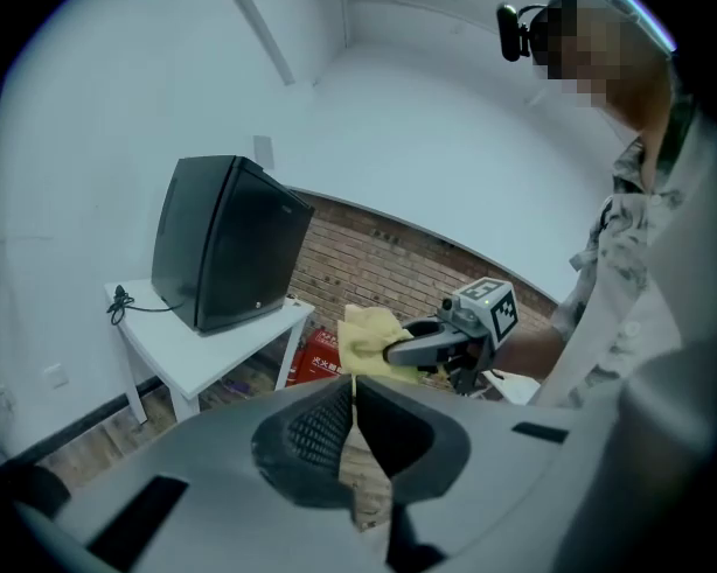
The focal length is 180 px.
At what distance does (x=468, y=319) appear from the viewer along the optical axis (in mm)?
208

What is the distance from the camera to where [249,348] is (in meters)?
0.44

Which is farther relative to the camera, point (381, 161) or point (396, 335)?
point (381, 161)

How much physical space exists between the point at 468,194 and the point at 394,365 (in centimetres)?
120.9

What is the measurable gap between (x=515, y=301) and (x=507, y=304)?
1.9 centimetres

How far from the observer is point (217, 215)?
1.051ft

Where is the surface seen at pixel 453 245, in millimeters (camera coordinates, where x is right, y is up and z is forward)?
(665, 285, 1135)

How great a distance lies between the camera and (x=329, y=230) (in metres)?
1.19

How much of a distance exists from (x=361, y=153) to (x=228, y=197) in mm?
967

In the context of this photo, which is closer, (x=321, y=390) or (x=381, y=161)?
(x=321, y=390)

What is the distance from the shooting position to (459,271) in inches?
45.38

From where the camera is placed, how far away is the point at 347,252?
1.20 m

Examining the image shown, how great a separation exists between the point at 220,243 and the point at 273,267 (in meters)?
0.25

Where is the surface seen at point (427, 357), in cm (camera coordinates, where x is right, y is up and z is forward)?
(8.4, -8.6, 19.7)

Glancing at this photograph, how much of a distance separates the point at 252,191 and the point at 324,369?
1.08 m

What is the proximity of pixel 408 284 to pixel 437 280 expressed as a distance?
0.688 feet

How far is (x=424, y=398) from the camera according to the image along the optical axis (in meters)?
0.07

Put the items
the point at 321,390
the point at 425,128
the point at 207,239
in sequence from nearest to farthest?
the point at 321,390
the point at 207,239
the point at 425,128

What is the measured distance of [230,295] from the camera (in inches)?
16.95

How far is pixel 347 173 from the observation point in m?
0.99

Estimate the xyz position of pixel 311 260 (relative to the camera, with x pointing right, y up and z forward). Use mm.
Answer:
(-336, 184, 1219)

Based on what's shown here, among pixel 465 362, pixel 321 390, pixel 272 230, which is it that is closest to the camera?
pixel 321 390
